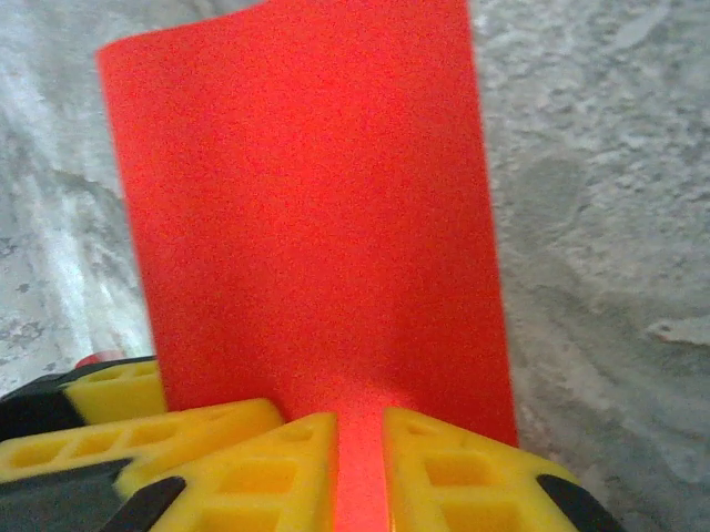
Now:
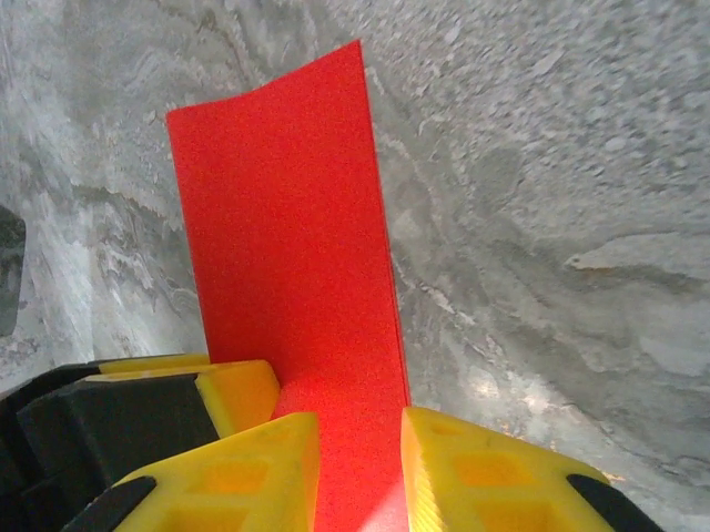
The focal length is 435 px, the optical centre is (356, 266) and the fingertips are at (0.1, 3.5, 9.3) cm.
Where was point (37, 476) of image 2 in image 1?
out of view
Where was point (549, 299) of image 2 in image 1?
[618, 374]
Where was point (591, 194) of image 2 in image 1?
[699, 236]
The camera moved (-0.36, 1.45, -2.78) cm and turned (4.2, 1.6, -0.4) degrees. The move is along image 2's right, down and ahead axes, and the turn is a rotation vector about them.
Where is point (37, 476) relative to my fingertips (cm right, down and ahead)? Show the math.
Same point in image 1: out of view, so can't triangulate
Estimated depth ~ 12.2 cm
Right of the camera ~ -9.1 cm
Down from the camera ~ 6.0 cm
From the fingertips = (right, down, depth) - fingertips = (-9.1, 6.0, 12.2) - (0.1, 3.5, 9.3) = (-9.2, 2.5, 2.9) cm
Between the fingers? no
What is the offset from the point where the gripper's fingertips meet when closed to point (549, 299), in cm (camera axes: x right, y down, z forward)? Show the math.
Same point in image 1: (618, 374)
Lens distortion: small
Corrected for the turn = (618, 374) rotated by (-4.2, -1.6, 0.4) degrees = (606, 408)
Shift in y = 408 - 299 = 109 px
Pixels from centre = 408 - 266 = 142 px
Depth = (focal length * move down - pixels from centre * move ahead) / shift = (435 * 1.45 - 142 * (-2.78)) / 109 = (630.75 - (-394.76)) / 109 = 1025.51 / 109 = 9.4 cm
Right of the camera = (x - centre x) * depth / focal length = (549 - 356) * 9.4 / 435 = 4.2 cm
Down from the camera = (y - centre y) * depth / focal length = (299 - 266) * 9.4 / 435 = 0.7 cm
From the fingertips = (right, down, depth) - fingertips = (4.2, 0.7, 9.4) - (0.1, 3.5, 9.3) = (4.1, -2.8, 0.1) cm
Between the fingers? no
